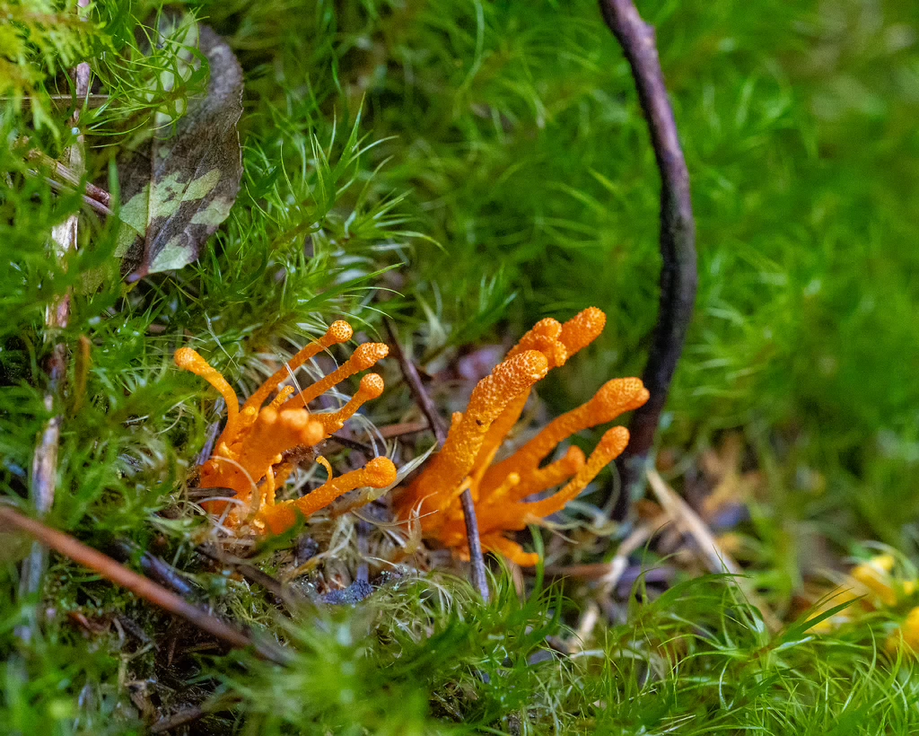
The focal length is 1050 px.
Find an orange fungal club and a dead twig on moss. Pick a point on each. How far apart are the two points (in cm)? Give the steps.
Orange fungal club: at (529, 460), depth ≈ 12.0 cm
Dead twig on moss: at (57, 372), depth ≈ 10.0 cm
Difference in the image plane ≈ 4.7 cm
Depth difference = 12.0 - 10.0 = 2.0 cm
Straight-line distance = √(difference in the image plane² + depth difference²) = √(4.7² + 2.0²) = 5.1 cm
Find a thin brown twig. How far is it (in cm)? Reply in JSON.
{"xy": [441, 438], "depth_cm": 12.1}
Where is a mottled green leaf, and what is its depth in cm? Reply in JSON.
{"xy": [184, 168], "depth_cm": 11.5}
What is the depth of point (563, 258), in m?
0.149
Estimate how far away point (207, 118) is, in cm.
11.6
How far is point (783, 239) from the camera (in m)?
0.155
